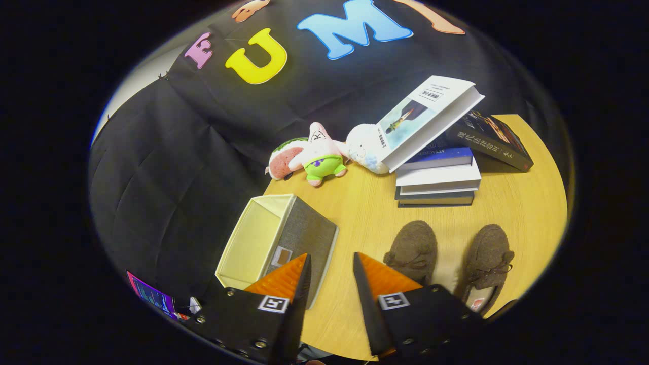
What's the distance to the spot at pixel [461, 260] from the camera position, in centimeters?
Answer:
19.7 cm
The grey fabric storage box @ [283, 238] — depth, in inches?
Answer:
10.5 in
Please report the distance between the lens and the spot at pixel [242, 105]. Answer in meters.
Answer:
0.696 m
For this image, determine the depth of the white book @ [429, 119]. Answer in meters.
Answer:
0.205 m
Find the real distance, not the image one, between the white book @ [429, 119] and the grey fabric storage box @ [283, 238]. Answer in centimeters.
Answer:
32.7 cm
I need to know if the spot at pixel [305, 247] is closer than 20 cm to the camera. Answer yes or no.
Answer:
No
